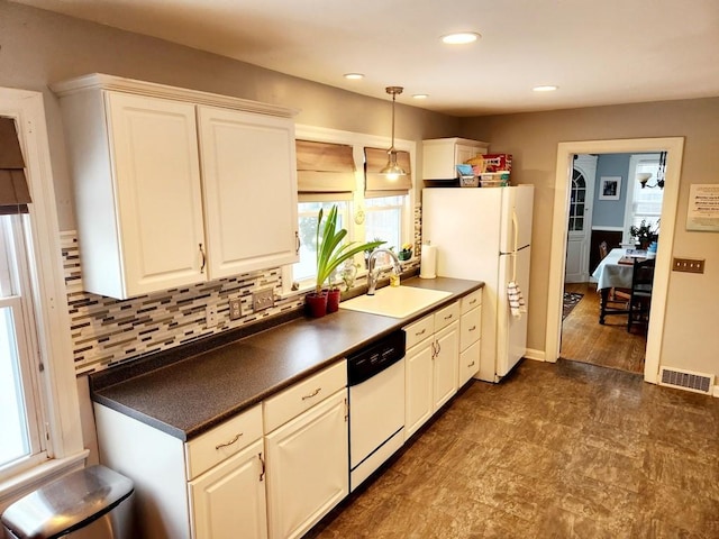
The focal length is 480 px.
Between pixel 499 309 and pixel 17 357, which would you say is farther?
pixel 499 309

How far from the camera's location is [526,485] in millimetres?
2680

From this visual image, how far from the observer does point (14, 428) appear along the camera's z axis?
70.4 inches

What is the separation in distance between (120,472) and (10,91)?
4.69 feet

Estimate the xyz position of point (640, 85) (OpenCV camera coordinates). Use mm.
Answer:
(1783, -1164, 3072)

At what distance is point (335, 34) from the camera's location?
1956 mm

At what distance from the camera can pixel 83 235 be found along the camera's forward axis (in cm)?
180

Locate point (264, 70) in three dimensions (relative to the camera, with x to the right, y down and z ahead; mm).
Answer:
(-498, -1045, 2541)

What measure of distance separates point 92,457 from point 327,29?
1.95 meters

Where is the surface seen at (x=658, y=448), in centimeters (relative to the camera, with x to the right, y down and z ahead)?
(188, 113, 305)

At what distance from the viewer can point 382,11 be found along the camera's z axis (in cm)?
170

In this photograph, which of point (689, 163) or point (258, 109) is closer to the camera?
point (258, 109)

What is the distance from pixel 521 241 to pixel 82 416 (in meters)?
3.32

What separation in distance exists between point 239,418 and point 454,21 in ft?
5.52

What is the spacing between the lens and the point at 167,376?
2059mm

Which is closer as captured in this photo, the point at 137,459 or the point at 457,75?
the point at 137,459

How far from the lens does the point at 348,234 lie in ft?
11.0

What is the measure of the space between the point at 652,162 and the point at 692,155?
4190 mm

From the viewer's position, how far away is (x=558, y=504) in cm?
252

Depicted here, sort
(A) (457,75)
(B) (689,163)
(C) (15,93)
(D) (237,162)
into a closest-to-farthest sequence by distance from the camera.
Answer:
(C) (15,93) < (D) (237,162) < (A) (457,75) < (B) (689,163)

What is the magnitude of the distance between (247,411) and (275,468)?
336mm

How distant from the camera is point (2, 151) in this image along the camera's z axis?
158 cm

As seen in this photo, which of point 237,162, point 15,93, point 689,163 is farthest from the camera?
point 689,163
